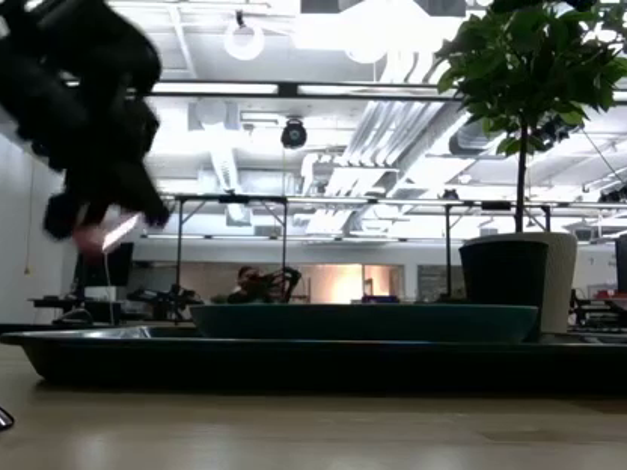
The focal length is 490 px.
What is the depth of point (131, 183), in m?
0.418
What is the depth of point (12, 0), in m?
0.415
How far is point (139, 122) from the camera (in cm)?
47.5
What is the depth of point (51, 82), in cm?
42.6
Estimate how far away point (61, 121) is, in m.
0.416
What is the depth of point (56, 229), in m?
0.462
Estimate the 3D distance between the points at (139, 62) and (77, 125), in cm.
7.5
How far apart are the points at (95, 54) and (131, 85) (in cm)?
10.0
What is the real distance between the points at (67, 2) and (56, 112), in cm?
12.3
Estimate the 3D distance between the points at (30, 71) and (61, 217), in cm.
12.7
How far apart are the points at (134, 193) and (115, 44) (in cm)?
16.0
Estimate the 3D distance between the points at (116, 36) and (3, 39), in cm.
10.3
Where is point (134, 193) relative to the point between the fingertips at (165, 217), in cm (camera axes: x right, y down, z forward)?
-2.2, -1.9, -1.7
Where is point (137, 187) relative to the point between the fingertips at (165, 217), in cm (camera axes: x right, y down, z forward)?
-2.0, -2.4, -1.5
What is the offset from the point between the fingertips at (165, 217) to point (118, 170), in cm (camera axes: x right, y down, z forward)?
-3.4, -3.6, -2.6
